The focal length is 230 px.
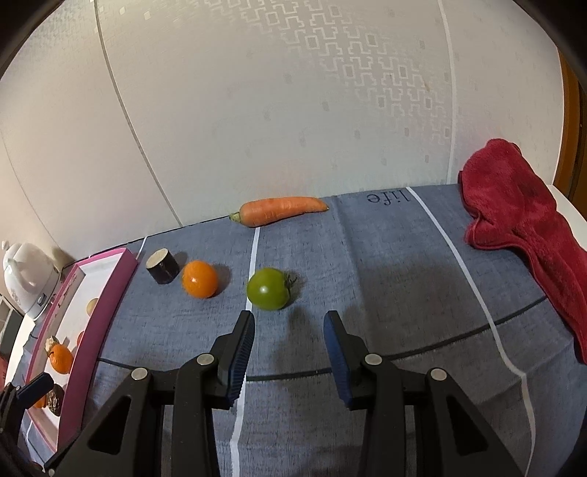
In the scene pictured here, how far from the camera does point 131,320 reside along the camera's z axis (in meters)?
0.197

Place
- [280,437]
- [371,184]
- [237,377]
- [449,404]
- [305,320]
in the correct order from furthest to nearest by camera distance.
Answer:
[371,184] > [305,320] > [280,437] > [237,377] > [449,404]

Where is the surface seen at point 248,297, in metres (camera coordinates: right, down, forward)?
(-0.031, 0.031, 0.170)

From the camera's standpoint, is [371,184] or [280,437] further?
[371,184]

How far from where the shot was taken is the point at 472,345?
0.111m

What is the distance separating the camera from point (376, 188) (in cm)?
26.4

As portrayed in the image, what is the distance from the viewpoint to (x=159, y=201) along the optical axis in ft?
0.902

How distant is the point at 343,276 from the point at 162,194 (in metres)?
0.256

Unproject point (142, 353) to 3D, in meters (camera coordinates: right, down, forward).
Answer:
(-0.139, 0.092, 0.167)

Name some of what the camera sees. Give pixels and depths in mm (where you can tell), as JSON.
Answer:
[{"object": "green tomato", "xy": [268, 288], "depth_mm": 160}, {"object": "red towel", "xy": [525, 224]}]

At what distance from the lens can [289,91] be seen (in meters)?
0.185

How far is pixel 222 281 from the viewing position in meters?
0.212

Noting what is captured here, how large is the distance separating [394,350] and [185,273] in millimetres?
182

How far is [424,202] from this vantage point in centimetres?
22.6

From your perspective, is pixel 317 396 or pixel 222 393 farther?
pixel 317 396

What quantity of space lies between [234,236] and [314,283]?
11.9 cm

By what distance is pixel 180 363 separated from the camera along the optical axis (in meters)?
0.156

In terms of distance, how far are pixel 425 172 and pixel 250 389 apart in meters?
0.308
